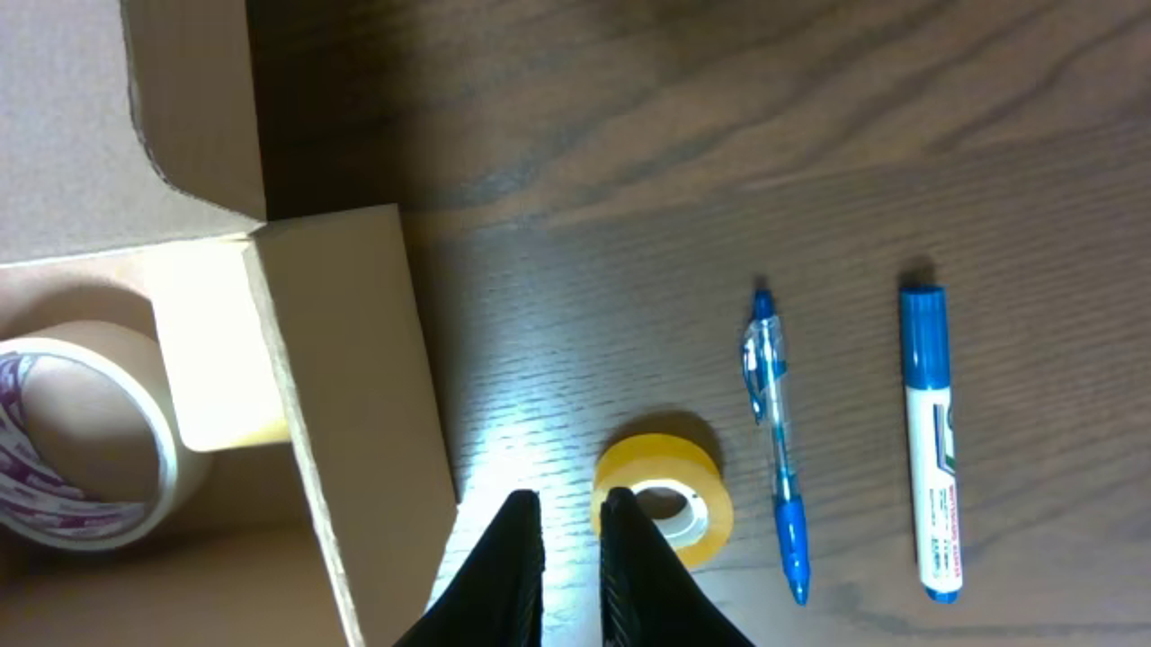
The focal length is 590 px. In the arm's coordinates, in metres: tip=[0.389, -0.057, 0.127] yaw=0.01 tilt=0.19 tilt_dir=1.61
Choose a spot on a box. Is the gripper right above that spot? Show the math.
Box: pixel (141, 248)
Where the gripper would land: (574, 326)
Error right in the image ~ -0.094 m
Error up in the image ~ 0.042 m
Image right, in the arm's axes = (cos(yaw), sin(yaw)) = (cos(0.01), sin(0.01)) = (1.000, 0.010)
Image up, in the arm's axes = (-sin(yaw), cos(yaw)) = (-0.010, 1.000)
Move = error right * image right + error up * image up = -0.094 * (1.000, 0.010) + 0.042 * (-0.010, 1.000) = (-0.094, 0.041) m
Target = tip + move = (0.389, -0.057) + (-0.094, 0.041) = (0.295, -0.016) m
Length of the move = sqrt((-0.094)**2 + 0.041**2) = 0.103 m
Lined up (within 0.02 m)? 0.103 >= 0.02, so no
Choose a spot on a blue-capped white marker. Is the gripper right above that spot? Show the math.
Blue-capped white marker: pixel (921, 299)
Where the gripper would land: (574, 326)
Error right in the image ~ 0.126 m
Error up in the image ~ 0.015 m
Image right, in the arm's axes = (cos(yaw), sin(yaw)) = (cos(0.01), sin(0.01)) = (1.000, 0.010)
Image up, in the arm's axes = (-sin(yaw), cos(yaw)) = (-0.010, 1.000)
Move = error right * image right + error up * image up = 0.126 * (1.000, 0.010) + 0.015 * (-0.010, 1.000) = (0.126, 0.016) m
Target = tip + move = (0.389, -0.057) + (0.126, 0.016) = (0.515, -0.041) m
Length of the move = sqrt(0.126**2 + 0.016**2) = 0.127 m
Lined up (within 0.02 m)? 0.127 >= 0.02, so no
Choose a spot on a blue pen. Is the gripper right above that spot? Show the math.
Blue pen: pixel (765, 360)
Where the gripper would land: (574, 326)
Error right in the image ~ 0.073 m
Error up in the image ~ -0.011 m
Image right, in the arm's axes = (cos(yaw), sin(yaw)) = (cos(0.01), sin(0.01)) = (1.000, 0.010)
Image up, in the arm's axes = (-sin(yaw), cos(yaw)) = (-0.010, 1.000)
Move = error right * image right + error up * image up = 0.073 * (1.000, 0.010) + (-0.011) * (-0.010, 1.000) = (0.073, -0.010) m
Target = tip + move = (0.389, -0.057) + (0.073, -0.010) = (0.462, -0.067) m
Length of the move = sqrt(0.073**2 + (-0.010)**2) = 0.074 m
Lined up (within 0.02 m)? 0.074 >= 0.02, so no
